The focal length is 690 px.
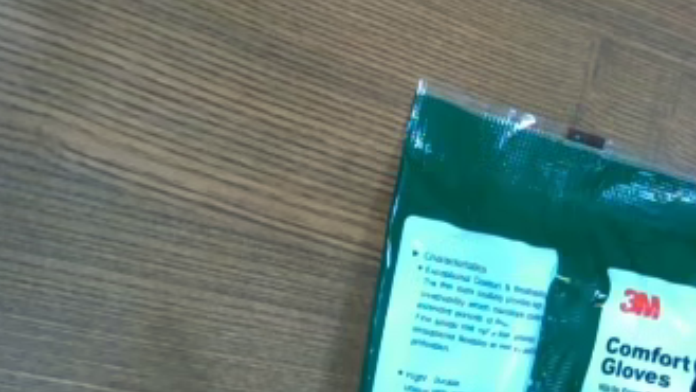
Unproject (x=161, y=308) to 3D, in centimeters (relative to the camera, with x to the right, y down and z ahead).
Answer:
(-5.4, 3.2, 20.2)

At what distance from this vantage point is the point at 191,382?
20.4cm

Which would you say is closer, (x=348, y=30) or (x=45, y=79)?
(x=45, y=79)

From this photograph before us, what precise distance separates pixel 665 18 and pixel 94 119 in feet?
0.672

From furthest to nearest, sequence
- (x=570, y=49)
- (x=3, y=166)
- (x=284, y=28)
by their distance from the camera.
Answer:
(x=570, y=49) > (x=284, y=28) > (x=3, y=166)

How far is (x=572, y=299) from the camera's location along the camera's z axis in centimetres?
22.3

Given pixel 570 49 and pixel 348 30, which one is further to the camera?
pixel 570 49

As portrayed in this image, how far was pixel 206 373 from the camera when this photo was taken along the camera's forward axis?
0.672 ft

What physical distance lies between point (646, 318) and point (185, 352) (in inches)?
5.85

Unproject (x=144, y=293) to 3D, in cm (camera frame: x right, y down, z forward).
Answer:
(-5.9, 2.8, 20.0)

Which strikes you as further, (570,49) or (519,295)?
(570,49)

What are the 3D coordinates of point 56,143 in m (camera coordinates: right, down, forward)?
(-0.083, -0.015, 0.193)

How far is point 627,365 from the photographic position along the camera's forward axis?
0.748 feet

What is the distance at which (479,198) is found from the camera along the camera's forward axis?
0.729ft

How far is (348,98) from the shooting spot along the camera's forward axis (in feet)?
0.714

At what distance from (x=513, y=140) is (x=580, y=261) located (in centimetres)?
4.5

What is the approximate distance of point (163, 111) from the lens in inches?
7.95

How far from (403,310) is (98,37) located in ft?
0.396

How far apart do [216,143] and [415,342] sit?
0.277ft

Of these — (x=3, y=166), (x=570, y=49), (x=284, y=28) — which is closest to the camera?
(x=3, y=166)

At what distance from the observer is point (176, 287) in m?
0.203

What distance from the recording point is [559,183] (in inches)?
9.17

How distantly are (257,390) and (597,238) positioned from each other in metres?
0.121
